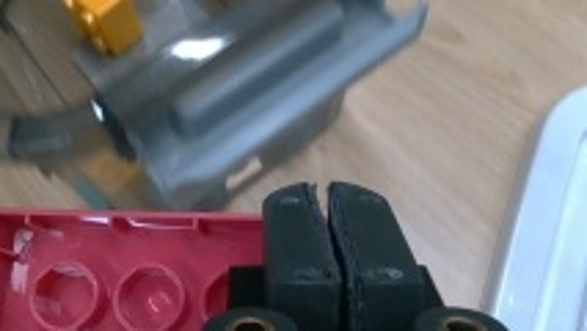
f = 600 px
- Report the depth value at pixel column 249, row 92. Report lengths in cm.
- Maybe 17 cm.
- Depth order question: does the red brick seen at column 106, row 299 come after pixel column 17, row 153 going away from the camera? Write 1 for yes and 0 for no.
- 0
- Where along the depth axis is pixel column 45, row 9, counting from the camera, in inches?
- I'd estimate 13 in.
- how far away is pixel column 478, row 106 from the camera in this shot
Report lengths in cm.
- Roughly 29 cm from the viewpoint.
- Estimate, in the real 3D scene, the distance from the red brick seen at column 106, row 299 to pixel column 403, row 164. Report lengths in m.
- It's about 0.19 m.
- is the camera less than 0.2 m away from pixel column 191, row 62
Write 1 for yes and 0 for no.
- 1
